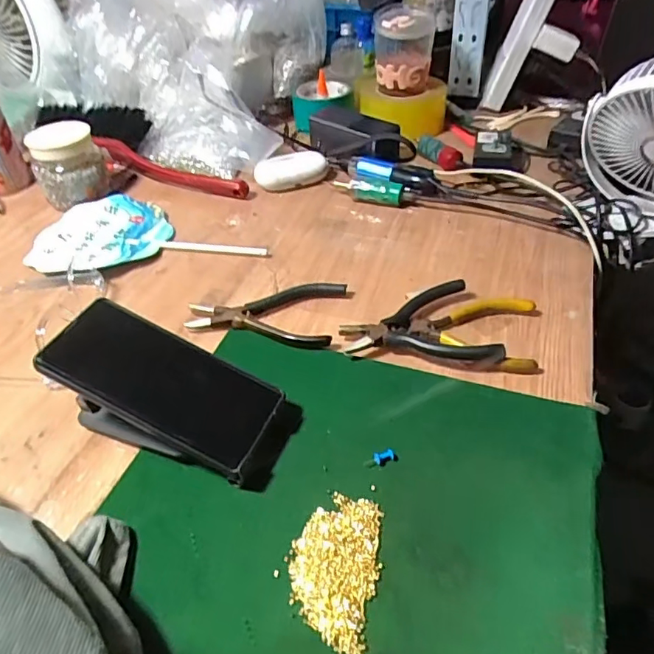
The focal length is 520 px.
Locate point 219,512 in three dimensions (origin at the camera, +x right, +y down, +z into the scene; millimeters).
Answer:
(-71, 123, 345)

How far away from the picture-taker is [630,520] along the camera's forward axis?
116.3 cm

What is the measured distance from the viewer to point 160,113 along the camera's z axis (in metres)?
0.74

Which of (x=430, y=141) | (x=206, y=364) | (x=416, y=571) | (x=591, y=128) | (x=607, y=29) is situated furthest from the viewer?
(x=607, y=29)

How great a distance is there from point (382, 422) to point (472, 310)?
0.14 meters

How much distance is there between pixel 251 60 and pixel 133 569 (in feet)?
2.37

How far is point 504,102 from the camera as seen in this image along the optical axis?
79.0 cm

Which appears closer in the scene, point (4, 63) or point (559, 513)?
point (559, 513)

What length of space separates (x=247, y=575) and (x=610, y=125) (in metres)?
0.52

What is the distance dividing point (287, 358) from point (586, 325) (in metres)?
0.26

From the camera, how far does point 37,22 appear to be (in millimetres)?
800

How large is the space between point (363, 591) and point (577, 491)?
15.3 centimetres

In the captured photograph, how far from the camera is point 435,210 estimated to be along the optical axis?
597mm

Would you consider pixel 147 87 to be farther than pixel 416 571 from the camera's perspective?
Yes

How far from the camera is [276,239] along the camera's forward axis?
1.873ft

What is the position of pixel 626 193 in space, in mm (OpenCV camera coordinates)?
(336, -150, 585)

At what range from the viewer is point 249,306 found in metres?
0.48

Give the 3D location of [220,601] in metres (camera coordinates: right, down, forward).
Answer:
(-0.062, 0.161, 0.305)

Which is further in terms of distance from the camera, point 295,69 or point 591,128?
point 295,69

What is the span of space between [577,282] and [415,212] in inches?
7.78

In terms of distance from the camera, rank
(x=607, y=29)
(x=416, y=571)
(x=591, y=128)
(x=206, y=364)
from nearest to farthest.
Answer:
(x=416, y=571) < (x=206, y=364) < (x=591, y=128) < (x=607, y=29)

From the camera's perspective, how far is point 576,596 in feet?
0.95

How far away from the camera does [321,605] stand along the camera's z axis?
29.5cm
